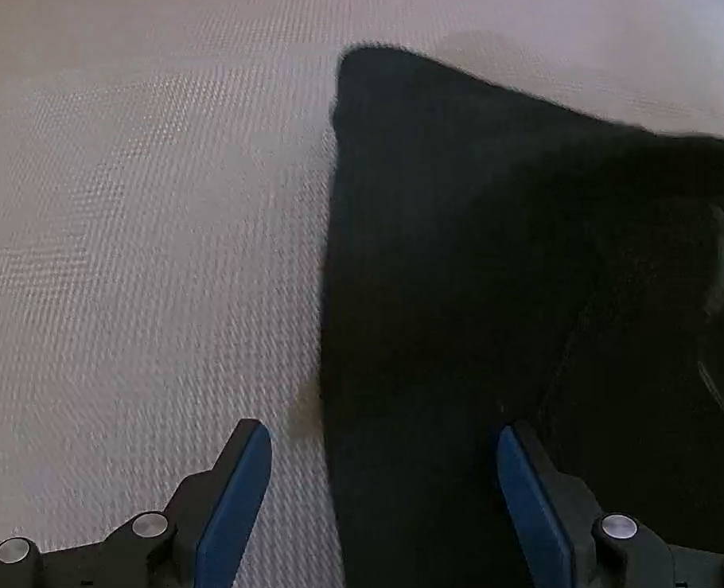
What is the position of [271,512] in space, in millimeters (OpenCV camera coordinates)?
(-25, 60, 124)

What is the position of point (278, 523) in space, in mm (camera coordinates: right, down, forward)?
(-23, 63, 123)

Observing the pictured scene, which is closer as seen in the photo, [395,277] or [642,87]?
[395,277]

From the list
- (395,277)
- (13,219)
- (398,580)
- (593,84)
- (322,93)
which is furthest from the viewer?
(593,84)

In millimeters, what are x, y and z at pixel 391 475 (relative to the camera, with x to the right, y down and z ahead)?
(7, 43, 112)

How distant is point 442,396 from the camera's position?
0.384 ft

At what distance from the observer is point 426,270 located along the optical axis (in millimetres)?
126

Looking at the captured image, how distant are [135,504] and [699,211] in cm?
19.7

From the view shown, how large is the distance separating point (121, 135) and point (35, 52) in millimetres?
110

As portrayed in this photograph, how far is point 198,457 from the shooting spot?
0.129m

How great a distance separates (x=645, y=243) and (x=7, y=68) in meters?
0.309

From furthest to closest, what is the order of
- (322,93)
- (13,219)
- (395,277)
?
(322,93)
(13,219)
(395,277)

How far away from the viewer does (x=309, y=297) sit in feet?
0.502

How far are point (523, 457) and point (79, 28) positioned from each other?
0.955 ft

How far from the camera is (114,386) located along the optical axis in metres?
0.135

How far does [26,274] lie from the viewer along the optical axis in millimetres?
148

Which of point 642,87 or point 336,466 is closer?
point 336,466

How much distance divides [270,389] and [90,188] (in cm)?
10.7

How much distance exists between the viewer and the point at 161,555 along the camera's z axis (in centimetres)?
7.0

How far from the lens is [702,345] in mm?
118

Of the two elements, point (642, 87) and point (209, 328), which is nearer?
point (209, 328)

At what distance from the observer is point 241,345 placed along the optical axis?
0.144 meters

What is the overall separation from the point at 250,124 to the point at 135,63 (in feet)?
0.260
